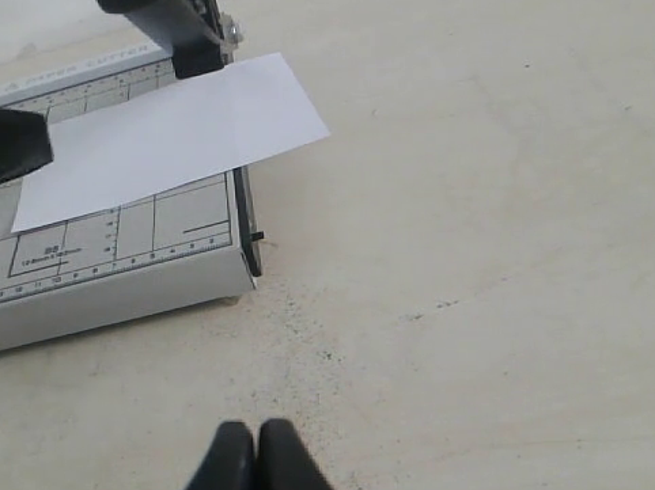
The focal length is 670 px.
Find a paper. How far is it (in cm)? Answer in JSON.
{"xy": [211, 124], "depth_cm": 39.5}
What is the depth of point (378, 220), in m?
0.357
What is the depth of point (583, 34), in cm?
41.8
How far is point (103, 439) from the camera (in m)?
0.309
